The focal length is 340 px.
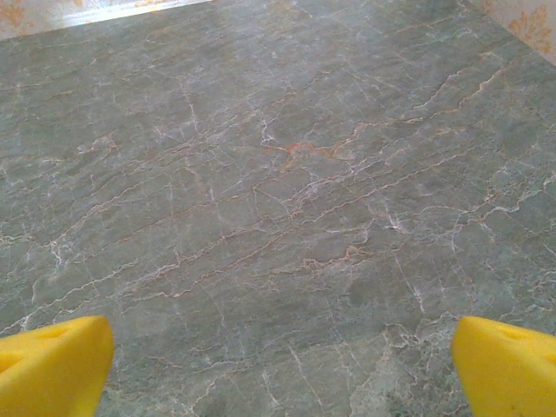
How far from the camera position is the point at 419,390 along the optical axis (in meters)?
0.13

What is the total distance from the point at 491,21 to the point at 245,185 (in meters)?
0.28

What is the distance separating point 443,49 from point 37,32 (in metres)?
0.42

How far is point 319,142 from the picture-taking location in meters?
0.22

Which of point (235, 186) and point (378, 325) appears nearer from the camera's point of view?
point (378, 325)

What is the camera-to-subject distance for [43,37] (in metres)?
0.36

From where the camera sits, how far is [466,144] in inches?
8.36

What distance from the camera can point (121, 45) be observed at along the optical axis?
0.33 metres

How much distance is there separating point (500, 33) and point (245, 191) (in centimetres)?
26.5

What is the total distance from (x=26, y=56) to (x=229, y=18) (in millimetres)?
207

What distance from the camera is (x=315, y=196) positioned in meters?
0.20

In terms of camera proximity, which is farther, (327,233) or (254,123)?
(254,123)

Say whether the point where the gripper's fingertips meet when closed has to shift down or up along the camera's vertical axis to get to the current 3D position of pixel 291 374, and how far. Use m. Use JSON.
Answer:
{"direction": "down", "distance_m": 0.036}

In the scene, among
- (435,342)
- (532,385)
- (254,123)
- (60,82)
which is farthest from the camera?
(60,82)

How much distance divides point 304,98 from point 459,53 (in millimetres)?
136

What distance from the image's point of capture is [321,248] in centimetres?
17.7

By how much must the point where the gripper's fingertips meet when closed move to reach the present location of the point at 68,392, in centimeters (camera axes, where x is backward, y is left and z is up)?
(1.7, 4.9, -0.7)

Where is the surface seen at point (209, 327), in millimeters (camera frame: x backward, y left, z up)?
(-157, 33, -57)

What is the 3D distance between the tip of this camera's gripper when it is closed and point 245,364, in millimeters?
64

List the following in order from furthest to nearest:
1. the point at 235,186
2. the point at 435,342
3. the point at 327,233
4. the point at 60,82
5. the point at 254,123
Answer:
the point at 60,82, the point at 254,123, the point at 235,186, the point at 327,233, the point at 435,342

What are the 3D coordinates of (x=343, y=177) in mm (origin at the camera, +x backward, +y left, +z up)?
(-204, -37, 17)

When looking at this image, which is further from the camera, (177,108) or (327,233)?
(177,108)

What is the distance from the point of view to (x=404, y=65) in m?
0.27

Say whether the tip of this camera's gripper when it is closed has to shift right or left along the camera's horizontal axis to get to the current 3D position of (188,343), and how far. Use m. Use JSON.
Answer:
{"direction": "left", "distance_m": 0.042}

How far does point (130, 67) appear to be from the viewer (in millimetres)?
306

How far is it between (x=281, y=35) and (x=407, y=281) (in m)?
0.26

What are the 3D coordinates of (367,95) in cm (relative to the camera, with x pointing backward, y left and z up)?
(-25.1, -6.4, 8.2)
